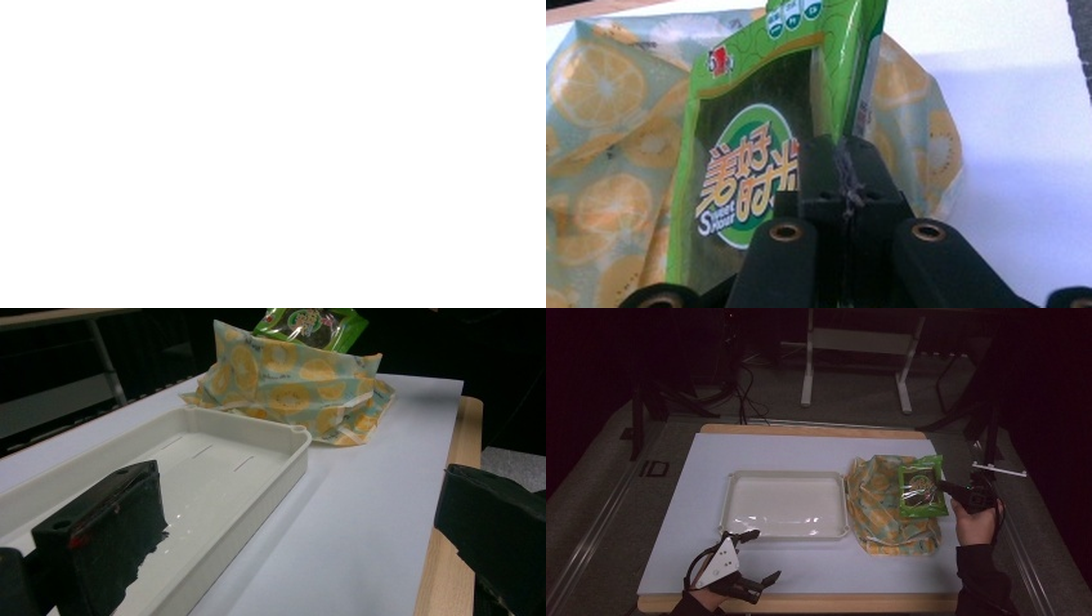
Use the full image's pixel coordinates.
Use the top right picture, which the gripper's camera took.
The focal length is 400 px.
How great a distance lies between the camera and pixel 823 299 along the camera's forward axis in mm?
83

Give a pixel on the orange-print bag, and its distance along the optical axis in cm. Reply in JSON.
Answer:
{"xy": [589, 171], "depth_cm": 24.9}

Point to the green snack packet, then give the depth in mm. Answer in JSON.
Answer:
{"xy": [773, 144], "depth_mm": 135}

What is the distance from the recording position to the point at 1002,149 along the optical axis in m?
0.240

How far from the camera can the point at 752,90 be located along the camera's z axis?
0.157 m

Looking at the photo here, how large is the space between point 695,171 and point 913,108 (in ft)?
0.333

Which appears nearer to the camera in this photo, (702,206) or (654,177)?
(702,206)

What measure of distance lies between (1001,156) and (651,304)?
0.224m

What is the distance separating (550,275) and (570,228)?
0.180 feet

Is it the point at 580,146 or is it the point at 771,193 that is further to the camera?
the point at 580,146

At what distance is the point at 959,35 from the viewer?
29.0 cm

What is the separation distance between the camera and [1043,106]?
24.6cm

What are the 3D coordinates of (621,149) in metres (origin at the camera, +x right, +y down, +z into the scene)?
(-0.136, -0.003, 0.266)

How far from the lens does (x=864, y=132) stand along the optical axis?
117 millimetres

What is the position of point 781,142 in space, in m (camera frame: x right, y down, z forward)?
(-0.013, -0.004, 0.132)

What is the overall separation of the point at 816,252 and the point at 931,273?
19mm

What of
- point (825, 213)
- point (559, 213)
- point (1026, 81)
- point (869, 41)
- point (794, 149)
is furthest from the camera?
point (1026, 81)

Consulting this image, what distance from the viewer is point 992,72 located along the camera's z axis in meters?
0.268

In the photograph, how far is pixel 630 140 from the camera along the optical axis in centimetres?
27.0
